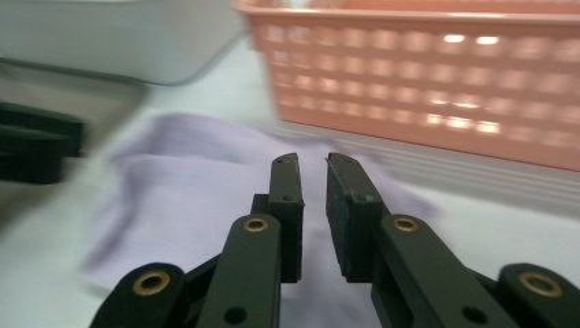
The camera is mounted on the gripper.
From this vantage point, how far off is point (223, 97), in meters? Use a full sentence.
From the viewpoint of this photo, point (223, 97) is 0.252 m away.

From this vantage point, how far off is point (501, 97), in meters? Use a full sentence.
From the viewpoint of this photo, point (501, 97) is 0.144 m away.

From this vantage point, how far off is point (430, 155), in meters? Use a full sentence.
From the viewpoint of this photo, point (430, 155) is 0.181 m away.

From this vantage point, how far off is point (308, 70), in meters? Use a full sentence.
From the viewpoint of this photo, point (308, 70) is 0.176 m away.

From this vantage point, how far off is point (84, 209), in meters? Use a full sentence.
From the viewpoint of this photo, point (84, 209) is 0.187 m away.

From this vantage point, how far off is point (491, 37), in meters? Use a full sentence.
From the viewpoint of this photo, point (491, 37) is 0.127 m away.

